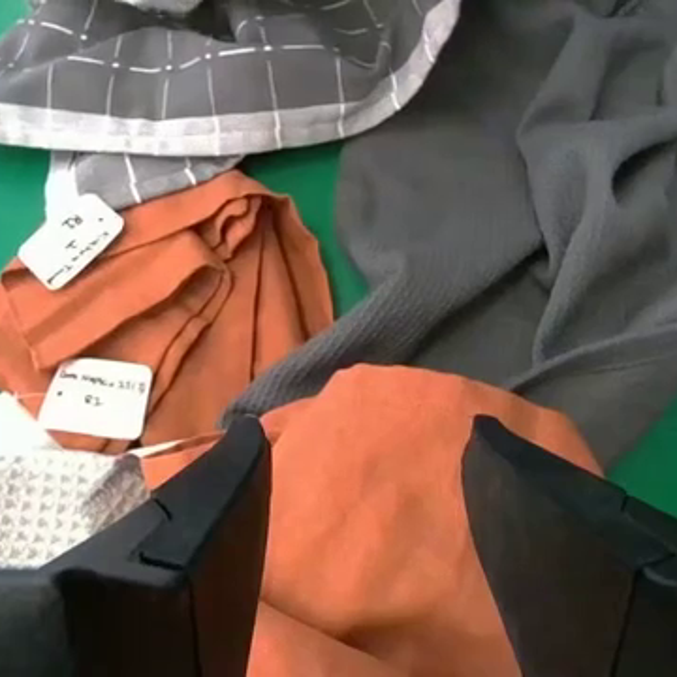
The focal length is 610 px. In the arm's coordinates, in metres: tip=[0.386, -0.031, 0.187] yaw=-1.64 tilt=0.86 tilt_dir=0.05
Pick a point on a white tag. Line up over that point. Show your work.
White tag: pixel (96, 401)
Going straight down, the gripper lands at: (383, 544)
Offset right in the image ~ -0.130 m
Offset up in the image ~ 0.078 m
Image right, in the arm's axes = (cos(yaw), sin(yaw)) = (cos(-1.64), sin(-1.64)) = (-0.069, -0.998)
Image up, in the arm's axes = (-sin(yaw), cos(yaw)) = (0.998, -0.069)
Move = offset right * image right + offset up * image up = -0.130 * (-0.069, -0.998) + 0.078 * (0.998, -0.069) = (0.087, 0.124) m
Goal = tip + move = (0.386, -0.031) + (0.087, 0.124) = (0.473, 0.093) m
Distance to move = sqrt(0.087**2 + 0.124**2) = 0.151 m
Lined up already (within 0.02 m)? 0.151 >= 0.02, so no
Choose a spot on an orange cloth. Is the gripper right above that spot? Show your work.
Orange cloth: pixel (200, 299)
Going straight down, the gripper lands at: (383, 544)
Offset right in the image ~ -0.082 m
Offset up in the image ~ 0.127 m
Image right, in the arm's axes = (cos(yaw), sin(yaw)) = (cos(-1.64), sin(-1.64)) = (-0.069, -0.998)
Image up, in the arm's axes = (-sin(yaw), cos(yaw)) = (0.998, -0.069)
Move = offset right * image right + offset up * image up = -0.082 * (-0.069, -0.998) + 0.127 * (0.998, -0.069) = (0.132, 0.073) m
Goal = tip + move = (0.386, -0.031) + (0.132, 0.073) = (0.518, 0.042) m
Distance to move = sqrt(0.132**2 + 0.073**2) = 0.151 m
Lined up (within 0.02 m)? 0.151 >= 0.02, so no
